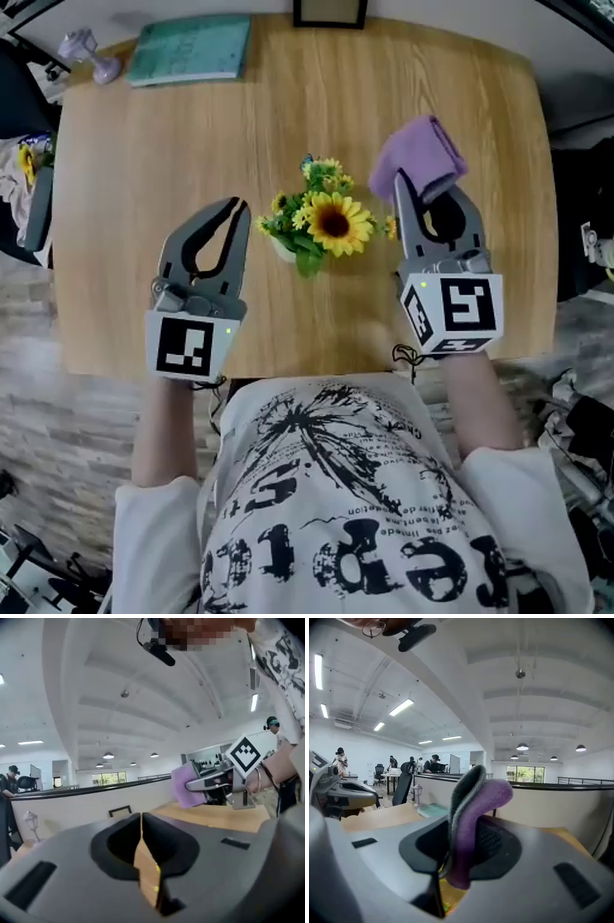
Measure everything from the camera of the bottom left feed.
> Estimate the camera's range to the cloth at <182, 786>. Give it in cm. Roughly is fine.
~25 cm
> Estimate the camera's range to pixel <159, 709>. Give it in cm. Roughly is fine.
~321 cm
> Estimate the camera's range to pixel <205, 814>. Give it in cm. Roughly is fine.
~53 cm
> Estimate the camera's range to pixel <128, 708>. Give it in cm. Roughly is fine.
~290 cm
